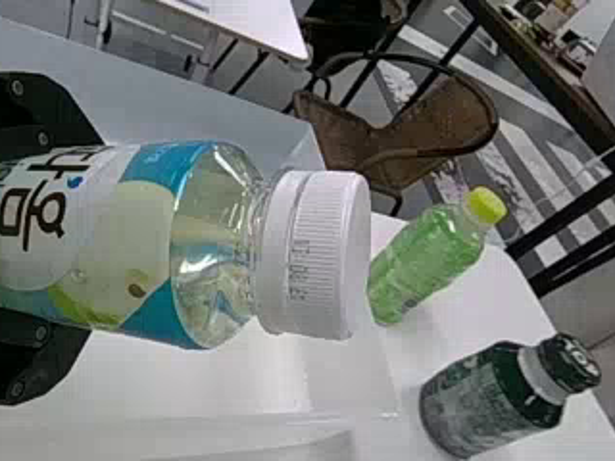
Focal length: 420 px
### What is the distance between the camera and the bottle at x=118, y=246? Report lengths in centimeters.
9.3 cm

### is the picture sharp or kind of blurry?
it's a bit soft and grainy, with the background looking blurrier than the things up close.

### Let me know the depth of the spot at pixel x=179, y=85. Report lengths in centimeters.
33.5 cm

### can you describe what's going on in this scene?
a black gripper is holding a clear bottle with a white cap and a blue and pale green label over a white surface. a light green bottle with a yellow-green cap and a dark green bottle with a dark cap are standing nearby. behind them there's a brown chair, a white table and a patterned grey and white floor.

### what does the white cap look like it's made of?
ridged plastic

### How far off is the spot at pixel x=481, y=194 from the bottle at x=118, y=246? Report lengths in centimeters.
29.7 cm

